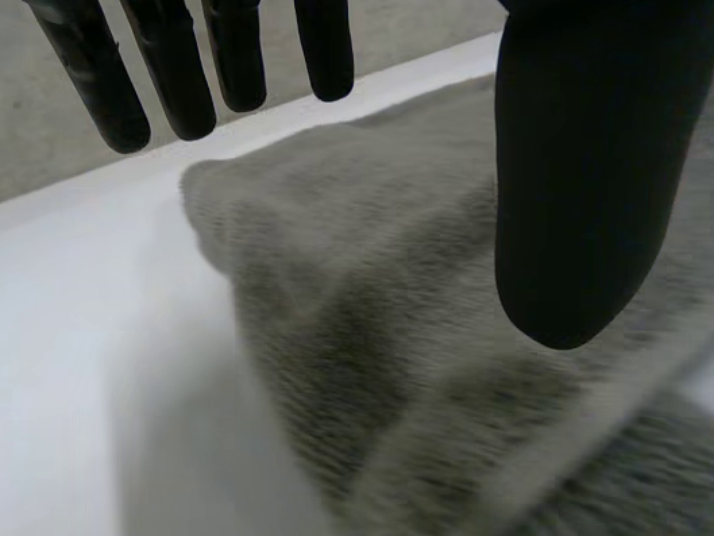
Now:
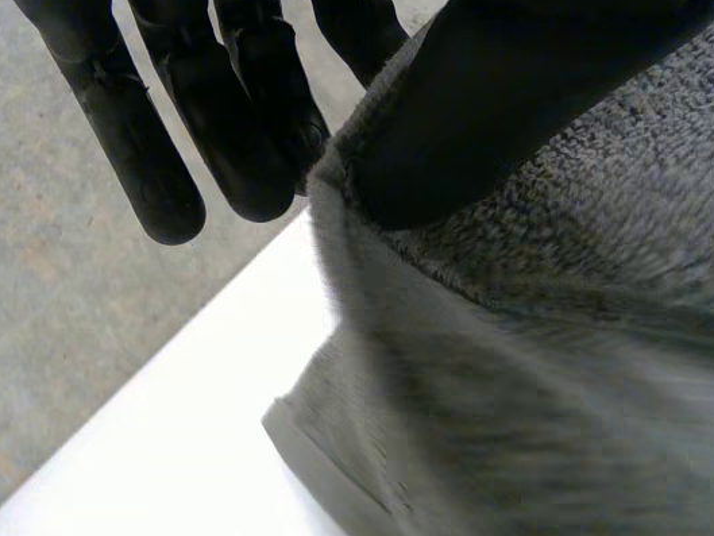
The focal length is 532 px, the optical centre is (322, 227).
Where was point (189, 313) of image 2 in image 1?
[21, 190]
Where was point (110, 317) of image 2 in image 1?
out of view
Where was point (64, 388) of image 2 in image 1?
out of view
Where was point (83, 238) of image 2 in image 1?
out of view
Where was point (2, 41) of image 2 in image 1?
out of view
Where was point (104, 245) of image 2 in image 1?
out of view
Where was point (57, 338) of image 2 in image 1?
out of view
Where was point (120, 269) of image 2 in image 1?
out of view
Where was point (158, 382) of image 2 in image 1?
out of view
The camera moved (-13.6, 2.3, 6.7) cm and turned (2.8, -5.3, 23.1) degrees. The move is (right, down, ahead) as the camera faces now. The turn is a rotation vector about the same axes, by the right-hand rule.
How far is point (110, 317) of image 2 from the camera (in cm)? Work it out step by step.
Match in image 1: out of view, so can't triangulate
Estimated depth ≈ 56.2 cm
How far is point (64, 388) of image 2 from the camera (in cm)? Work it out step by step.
Match in image 1: out of view, so can't triangulate
Estimated depth ≈ 54.8 cm
